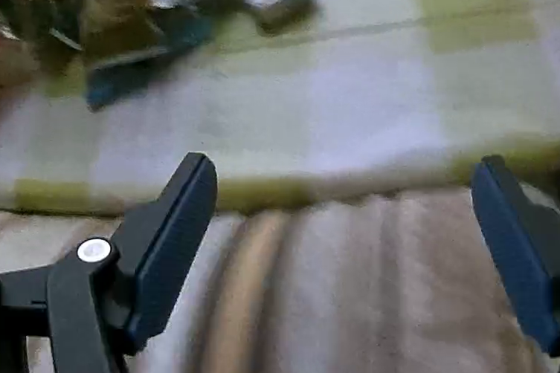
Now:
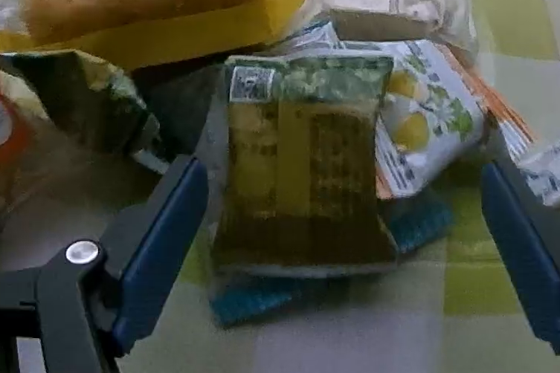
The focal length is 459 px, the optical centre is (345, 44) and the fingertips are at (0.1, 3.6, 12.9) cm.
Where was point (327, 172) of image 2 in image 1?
[121, 0]
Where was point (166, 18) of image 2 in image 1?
out of view
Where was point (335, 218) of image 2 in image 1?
[127, 23]
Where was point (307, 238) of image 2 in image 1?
[118, 40]
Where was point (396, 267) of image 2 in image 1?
[175, 55]
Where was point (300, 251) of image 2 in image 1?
[117, 48]
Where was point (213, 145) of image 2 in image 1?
[83, 11]
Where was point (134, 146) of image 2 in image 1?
[49, 27]
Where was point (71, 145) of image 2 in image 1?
[25, 43]
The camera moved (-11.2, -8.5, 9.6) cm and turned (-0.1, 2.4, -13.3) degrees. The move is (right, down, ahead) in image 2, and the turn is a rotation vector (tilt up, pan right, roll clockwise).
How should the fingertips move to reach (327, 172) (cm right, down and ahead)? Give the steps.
Match in image 1: (121, 0)
Lens distortion: too large to triangulate
Estimated depth ≈ 11.8 cm
Right of the camera = (x - centre x) × depth / focal length = (327 - 345) × 11.8 / 459 = -0.5 cm
Down from the camera = (y - centre y) × depth / focal length = (172 - 44) × 11.8 / 459 = 3.3 cm
Offset = (right, down, depth) - fingertips = (-0.5, 3.3, 11.8) - (0.1, 3.6, 12.9) = (-0.6, -0.3, -1.1) cm
Between the fingers? yes
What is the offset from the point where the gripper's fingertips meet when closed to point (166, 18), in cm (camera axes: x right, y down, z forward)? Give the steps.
Match in image 1: out of view, so can't triangulate
Estimated depth ≈ 14.4 cm
Right of the camera ≈ -5.9 cm
Down from the camera ≈ -0.9 cm
Offset = (right, down, depth) - fingertips = (-5.9, -0.9, 14.4) - (0.1, 3.6, 12.9) = (-6.0, -4.5, 1.5) cm
Between the fingers? no
